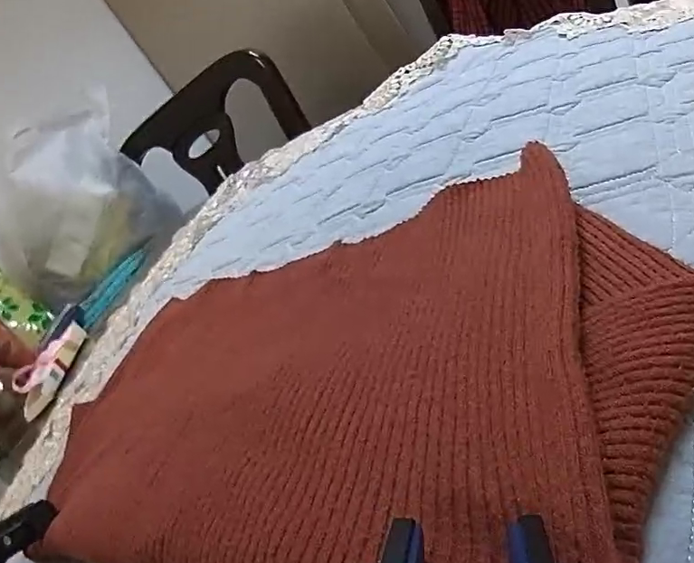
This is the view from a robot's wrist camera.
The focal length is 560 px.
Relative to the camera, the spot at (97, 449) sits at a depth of 12.0 in.
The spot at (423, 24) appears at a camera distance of 45.3 in.
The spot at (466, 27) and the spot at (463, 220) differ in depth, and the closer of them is the spot at (463, 220).
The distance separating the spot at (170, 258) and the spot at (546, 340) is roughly 21.8 in.
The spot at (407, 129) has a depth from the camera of 17.6 in.
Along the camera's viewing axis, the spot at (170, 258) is 25.1 in out.
